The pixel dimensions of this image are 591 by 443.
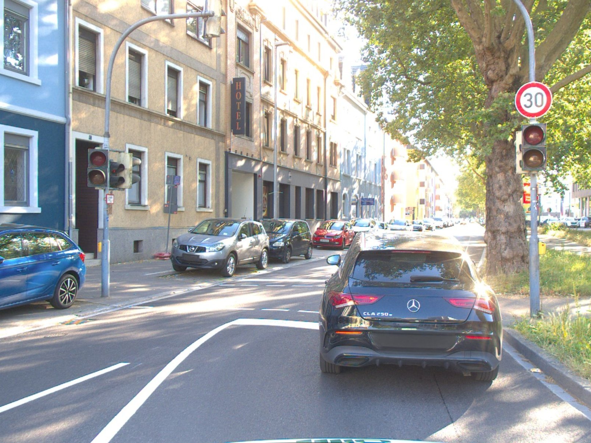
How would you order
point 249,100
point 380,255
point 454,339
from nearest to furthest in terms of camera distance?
1. point 454,339
2. point 380,255
3. point 249,100

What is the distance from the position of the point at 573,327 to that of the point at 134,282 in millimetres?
10674

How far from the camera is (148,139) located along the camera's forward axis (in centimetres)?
2153

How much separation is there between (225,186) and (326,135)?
17.6 m

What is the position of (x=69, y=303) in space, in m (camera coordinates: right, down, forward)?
(-4.24, 1.47, 11.31)

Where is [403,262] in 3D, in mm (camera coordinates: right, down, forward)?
(998, 360, 5488)

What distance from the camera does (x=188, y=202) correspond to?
24.3m

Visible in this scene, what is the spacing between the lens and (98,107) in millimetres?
18810

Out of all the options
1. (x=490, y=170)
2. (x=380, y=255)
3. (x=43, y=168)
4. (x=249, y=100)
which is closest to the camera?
(x=380, y=255)

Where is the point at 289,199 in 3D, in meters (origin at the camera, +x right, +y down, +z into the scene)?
(-0.35, -1.28, 35.98)

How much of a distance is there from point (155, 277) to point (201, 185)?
10218mm

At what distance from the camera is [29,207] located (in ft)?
53.2

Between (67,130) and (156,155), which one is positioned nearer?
(67,130)

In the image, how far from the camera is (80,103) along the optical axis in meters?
18.0

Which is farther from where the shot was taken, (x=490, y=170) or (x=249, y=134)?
(x=249, y=134)

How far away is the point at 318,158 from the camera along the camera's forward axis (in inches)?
1681

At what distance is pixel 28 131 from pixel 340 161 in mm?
33062

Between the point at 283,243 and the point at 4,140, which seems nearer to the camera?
the point at 4,140

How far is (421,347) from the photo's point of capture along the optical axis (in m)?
5.04

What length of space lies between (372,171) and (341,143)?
43.1ft

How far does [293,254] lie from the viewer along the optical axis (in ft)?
74.2

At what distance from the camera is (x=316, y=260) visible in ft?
77.9

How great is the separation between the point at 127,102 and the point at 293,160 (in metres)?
17.3
